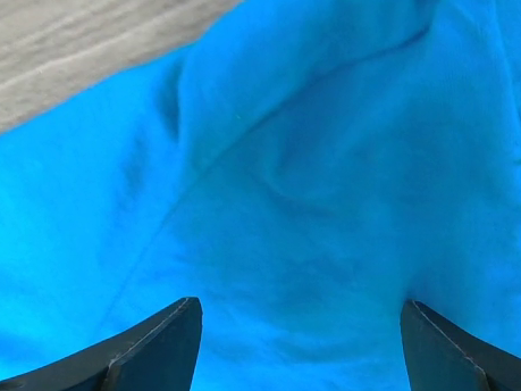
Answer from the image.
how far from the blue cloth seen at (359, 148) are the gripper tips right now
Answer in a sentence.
The distance separating the blue cloth seen at (359, 148) from the fingertips is 5.6 cm.
